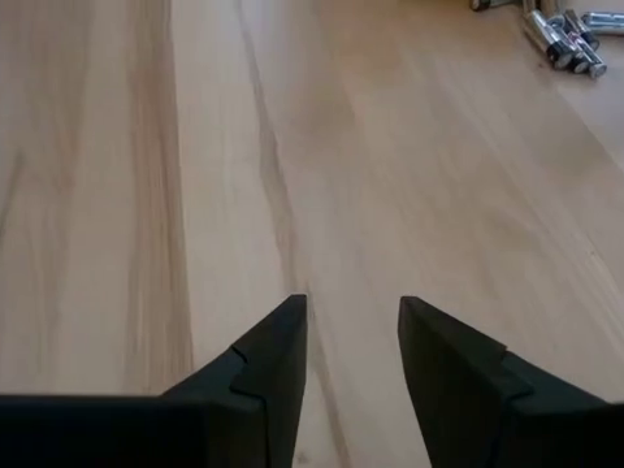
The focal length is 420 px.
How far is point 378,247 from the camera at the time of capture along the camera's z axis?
0.581ft

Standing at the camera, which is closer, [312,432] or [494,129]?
[312,432]

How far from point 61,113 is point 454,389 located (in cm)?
21.0

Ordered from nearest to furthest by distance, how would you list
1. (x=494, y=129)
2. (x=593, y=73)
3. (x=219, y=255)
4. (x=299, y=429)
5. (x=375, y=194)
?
(x=299, y=429), (x=219, y=255), (x=375, y=194), (x=494, y=129), (x=593, y=73)

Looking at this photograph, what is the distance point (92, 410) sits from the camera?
1.37 inches

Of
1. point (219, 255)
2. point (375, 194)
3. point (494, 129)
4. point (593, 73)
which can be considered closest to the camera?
point (219, 255)

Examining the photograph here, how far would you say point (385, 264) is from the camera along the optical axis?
6.82 inches

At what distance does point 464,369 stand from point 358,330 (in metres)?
0.089

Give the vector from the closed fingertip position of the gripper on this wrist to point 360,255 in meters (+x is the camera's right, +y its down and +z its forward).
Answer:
(0.009, -0.010, 0.065)

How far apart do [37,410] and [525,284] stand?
0.180 m

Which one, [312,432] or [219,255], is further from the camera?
[219,255]

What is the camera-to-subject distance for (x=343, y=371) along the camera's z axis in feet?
0.484

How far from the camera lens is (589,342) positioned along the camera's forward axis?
0.535ft

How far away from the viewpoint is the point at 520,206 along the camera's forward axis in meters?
0.199

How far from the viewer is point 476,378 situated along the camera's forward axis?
2.56 inches

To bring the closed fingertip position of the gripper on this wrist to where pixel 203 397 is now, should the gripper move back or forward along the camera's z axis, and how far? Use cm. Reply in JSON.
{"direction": "back", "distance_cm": 5.2}

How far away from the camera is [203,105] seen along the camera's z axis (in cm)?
21.3

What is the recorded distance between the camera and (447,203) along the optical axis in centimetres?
19.5

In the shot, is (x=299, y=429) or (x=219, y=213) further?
(x=219, y=213)

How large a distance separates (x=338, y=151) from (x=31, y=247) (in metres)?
0.136

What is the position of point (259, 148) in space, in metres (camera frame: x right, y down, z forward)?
(-0.025, -0.040, 0.201)

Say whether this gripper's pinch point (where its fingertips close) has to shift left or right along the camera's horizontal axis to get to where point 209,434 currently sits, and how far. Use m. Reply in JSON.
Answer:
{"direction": "left", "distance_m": 0.020}

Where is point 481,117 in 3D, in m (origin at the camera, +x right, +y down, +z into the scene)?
(0.094, -0.064, 0.231)

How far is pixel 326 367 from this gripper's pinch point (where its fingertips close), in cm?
4.8

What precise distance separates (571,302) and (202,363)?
0.489 ft

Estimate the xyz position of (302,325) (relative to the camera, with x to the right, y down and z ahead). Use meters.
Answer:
(-0.002, 0.019, 0.088)

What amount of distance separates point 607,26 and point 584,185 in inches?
6.29
